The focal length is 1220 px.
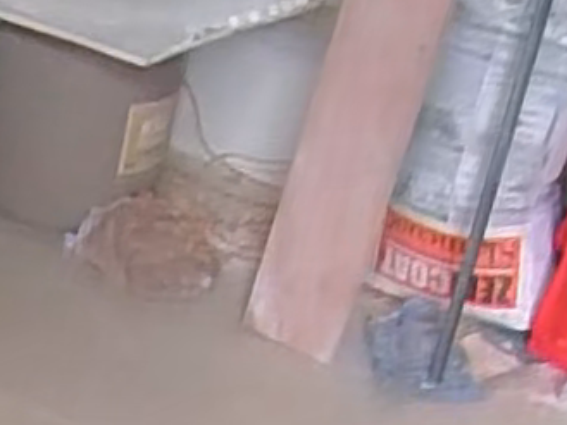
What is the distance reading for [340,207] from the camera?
134.7 centimetres

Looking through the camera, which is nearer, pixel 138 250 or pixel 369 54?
pixel 369 54

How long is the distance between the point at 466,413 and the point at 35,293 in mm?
506

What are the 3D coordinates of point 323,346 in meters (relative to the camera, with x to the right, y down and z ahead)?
(0.045, 0.152, 1.384)

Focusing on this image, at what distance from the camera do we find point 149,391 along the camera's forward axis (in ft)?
4.35

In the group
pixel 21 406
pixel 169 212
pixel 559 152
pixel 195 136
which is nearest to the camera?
pixel 21 406

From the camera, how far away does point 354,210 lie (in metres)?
1.35

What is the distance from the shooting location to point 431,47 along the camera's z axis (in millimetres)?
1268

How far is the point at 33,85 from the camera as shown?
1500 millimetres

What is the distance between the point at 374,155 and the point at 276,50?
628mm

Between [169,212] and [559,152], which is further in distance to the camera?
[169,212]

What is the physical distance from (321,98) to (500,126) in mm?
212

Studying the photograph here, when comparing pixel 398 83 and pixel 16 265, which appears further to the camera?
pixel 16 265

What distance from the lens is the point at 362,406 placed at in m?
1.34

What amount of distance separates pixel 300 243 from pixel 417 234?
16.4cm

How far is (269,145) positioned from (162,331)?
2.463 feet

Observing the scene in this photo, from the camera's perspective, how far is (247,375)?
136.0cm

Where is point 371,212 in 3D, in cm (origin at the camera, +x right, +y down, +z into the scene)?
(9.7, 0.0, 135.7)

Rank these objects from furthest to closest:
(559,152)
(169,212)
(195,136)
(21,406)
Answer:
(195,136) > (169,212) > (559,152) > (21,406)

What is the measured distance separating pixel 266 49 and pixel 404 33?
66.8cm

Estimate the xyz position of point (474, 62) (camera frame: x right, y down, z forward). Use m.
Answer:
(0.211, -0.166, 1.371)

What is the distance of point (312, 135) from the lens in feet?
4.36

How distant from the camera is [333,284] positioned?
1354 millimetres
